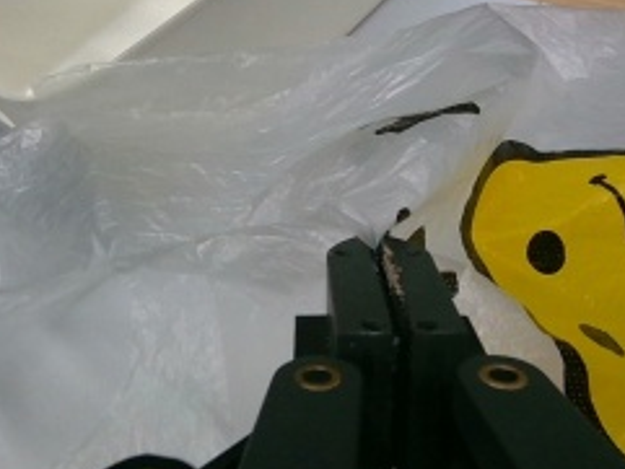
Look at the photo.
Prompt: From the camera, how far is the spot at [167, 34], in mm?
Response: 246 millimeters

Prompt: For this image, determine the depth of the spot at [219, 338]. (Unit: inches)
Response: 10.0 inches

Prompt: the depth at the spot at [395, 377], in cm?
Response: 8.0 centimeters

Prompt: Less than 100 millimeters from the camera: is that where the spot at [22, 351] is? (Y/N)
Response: N

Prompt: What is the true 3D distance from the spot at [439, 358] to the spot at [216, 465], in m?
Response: 0.032 meters

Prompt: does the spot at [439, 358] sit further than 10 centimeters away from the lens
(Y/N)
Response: N

